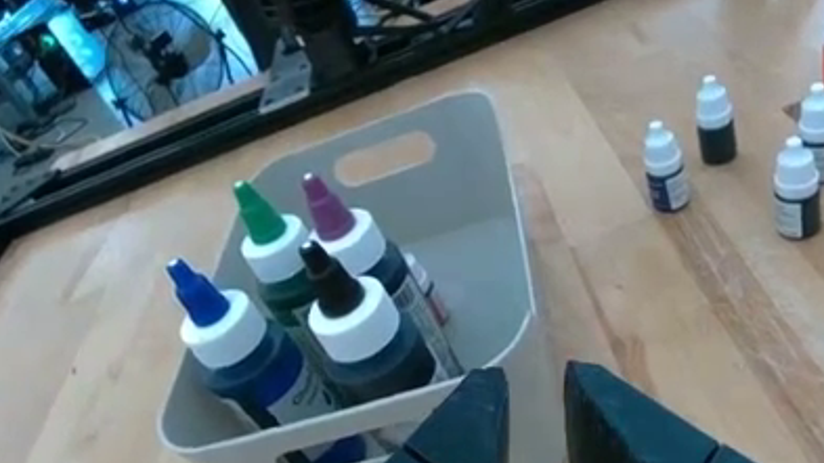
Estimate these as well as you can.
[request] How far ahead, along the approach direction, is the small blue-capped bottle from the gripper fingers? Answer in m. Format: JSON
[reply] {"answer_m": 0.115}
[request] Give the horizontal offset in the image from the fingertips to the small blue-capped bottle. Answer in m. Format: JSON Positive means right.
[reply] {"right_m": -0.083}
